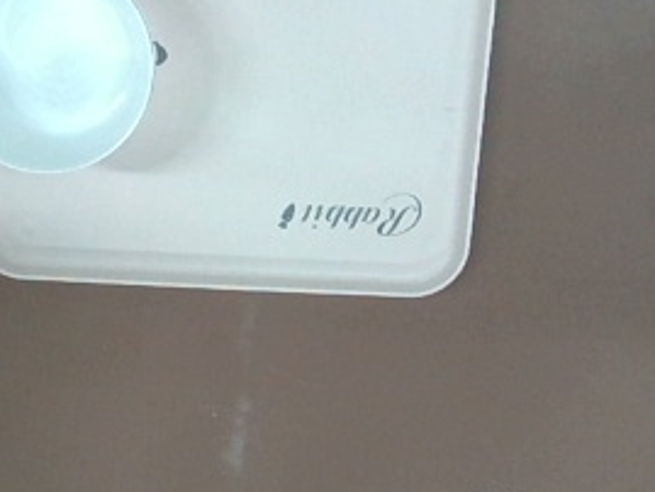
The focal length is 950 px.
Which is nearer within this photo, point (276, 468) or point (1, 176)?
point (1, 176)

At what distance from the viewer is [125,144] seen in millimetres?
559

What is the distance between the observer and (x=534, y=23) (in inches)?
21.86

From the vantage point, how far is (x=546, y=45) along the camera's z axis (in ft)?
1.838

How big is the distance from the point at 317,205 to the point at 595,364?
0.687 ft

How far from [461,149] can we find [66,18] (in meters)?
0.245

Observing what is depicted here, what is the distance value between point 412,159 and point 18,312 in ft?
0.867

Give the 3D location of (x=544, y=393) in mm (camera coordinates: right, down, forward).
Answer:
(139, 94, 632)

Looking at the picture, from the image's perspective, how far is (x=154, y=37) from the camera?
1.770 ft

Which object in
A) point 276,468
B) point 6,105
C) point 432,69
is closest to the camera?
point 6,105

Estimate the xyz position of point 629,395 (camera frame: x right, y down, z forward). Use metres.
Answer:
(0.194, 0.095, 0.637)

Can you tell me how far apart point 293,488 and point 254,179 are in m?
0.213

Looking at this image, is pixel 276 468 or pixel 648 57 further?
pixel 276 468

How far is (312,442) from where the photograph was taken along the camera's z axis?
63.2 centimetres

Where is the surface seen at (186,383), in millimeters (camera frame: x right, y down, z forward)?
(-92, 87, 612)

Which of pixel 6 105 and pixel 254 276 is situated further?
pixel 254 276

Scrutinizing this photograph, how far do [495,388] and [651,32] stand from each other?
24.2 centimetres

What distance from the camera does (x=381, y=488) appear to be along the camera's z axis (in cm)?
64.6

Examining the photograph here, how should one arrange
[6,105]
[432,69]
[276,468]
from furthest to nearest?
[276,468]
[432,69]
[6,105]

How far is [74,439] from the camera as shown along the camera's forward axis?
0.620 metres

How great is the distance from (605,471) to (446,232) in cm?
20.1

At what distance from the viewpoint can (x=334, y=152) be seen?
0.570 metres

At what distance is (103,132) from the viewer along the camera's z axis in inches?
20.51
